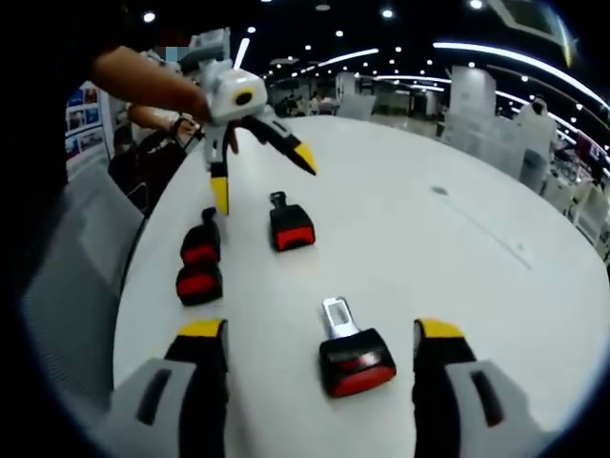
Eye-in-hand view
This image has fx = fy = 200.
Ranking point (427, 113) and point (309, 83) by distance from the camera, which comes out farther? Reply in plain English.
Comparing point (427, 113) with point (309, 83), the object at greater depth is point (309, 83).
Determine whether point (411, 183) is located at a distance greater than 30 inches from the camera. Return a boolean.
False
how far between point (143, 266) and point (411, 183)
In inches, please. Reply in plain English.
A straight line from point (143, 266) to point (411, 183) would be 20.8 inches long.
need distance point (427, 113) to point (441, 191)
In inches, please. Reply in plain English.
The direct distance between point (427, 113) and point (441, 191) works out to 232.2 inches.
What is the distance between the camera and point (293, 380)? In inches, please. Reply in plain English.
The camera sees point (293, 380) at a depth of 5.0 inches.
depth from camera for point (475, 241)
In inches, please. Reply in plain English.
In this image, the depth of point (475, 241) is roughly 9.1 inches.
